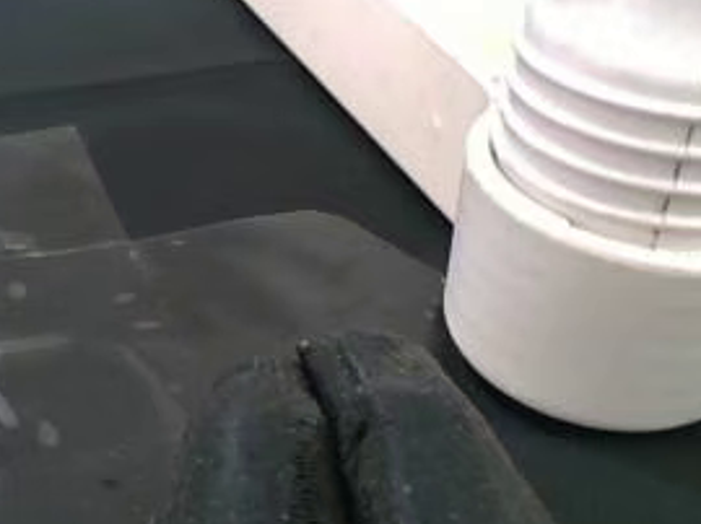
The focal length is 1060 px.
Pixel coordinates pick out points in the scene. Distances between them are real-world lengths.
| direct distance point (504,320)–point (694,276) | 1.3 in. |
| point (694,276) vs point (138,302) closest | Point (694,276). |
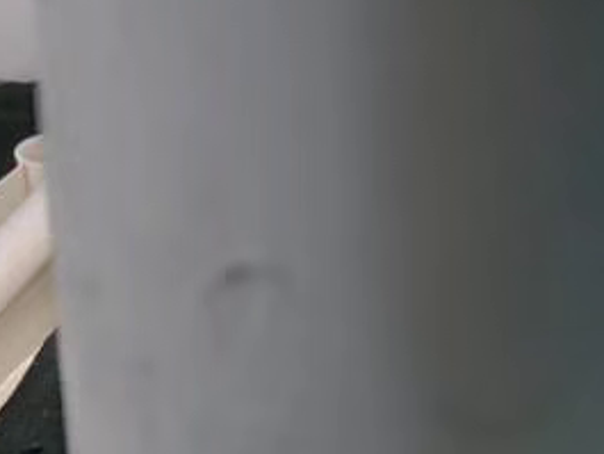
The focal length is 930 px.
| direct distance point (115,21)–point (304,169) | 0.6 in. |
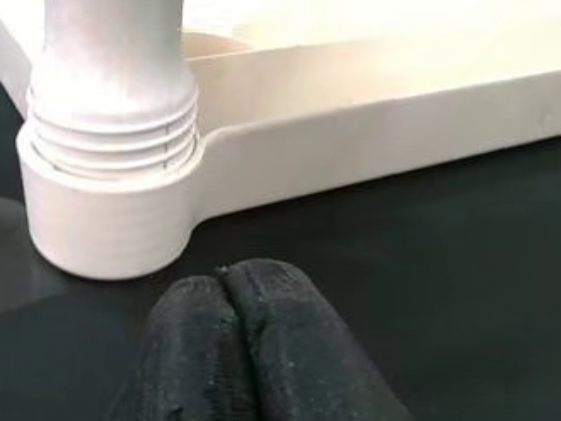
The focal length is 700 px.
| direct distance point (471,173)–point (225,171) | 4.6 in. |
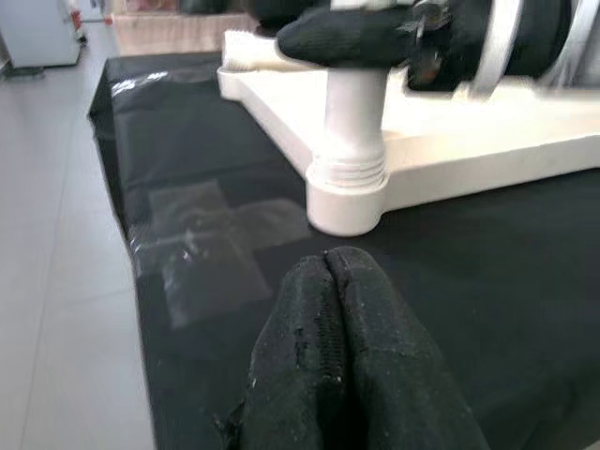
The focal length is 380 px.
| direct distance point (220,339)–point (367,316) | 5.8 in. |
